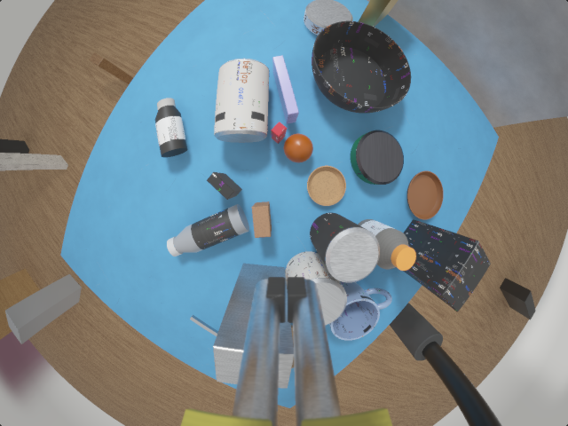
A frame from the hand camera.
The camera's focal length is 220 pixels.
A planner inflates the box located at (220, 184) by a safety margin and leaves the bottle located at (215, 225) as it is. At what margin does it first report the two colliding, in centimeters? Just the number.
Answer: 1.1
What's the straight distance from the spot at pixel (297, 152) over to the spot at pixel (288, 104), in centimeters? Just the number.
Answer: 6.8
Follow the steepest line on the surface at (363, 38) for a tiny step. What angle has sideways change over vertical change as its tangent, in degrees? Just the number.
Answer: 12
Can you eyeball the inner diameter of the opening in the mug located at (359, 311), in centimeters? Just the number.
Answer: 7.1
